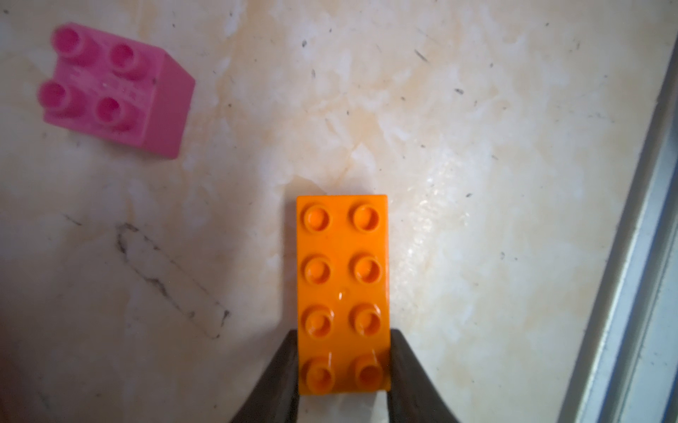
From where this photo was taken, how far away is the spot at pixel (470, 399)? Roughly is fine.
~10cm
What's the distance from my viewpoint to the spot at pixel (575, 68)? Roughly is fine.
~11cm
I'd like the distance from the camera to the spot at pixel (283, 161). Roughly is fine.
~10cm
